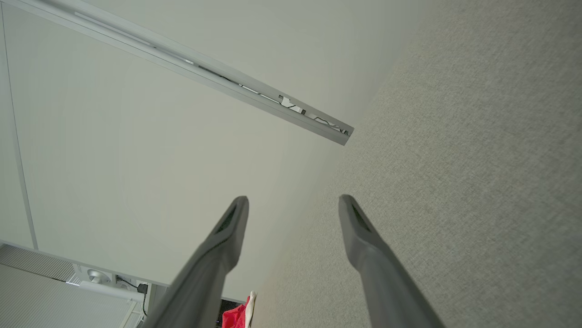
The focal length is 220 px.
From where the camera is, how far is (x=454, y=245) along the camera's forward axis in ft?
0.53

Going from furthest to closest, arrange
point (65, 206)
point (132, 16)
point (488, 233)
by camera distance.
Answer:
point (65, 206)
point (132, 16)
point (488, 233)

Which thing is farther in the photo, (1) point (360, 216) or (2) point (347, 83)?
(2) point (347, 83)

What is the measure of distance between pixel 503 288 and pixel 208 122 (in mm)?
703

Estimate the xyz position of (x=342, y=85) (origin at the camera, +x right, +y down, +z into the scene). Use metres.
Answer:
(0.155, -0.223, 0.646)

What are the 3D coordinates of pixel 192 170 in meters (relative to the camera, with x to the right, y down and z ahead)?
(-0.329, 0.025, 0.759)

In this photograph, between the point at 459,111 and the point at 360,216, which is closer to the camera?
the point at 360,216

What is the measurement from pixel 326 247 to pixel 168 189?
0.67 metres

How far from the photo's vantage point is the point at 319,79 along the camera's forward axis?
636mm

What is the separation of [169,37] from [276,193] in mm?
569

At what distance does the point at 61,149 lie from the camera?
706 millimetres

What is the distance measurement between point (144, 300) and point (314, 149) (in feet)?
3.89

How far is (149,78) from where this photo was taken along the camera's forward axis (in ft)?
2.04

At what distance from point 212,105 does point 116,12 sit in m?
0.32

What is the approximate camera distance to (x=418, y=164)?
0.22 m

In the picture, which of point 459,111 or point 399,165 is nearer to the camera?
point 459,111

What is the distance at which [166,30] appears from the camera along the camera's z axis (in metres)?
0.57

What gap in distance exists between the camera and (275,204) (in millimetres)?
833

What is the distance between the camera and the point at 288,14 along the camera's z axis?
1.828ft

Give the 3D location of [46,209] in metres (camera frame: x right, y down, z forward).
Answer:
(-0.921, 0.176, 0.803)

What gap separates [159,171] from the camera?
75.8cm

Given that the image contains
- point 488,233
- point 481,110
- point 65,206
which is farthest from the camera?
point 65,206

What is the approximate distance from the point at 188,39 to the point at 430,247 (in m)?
0.68
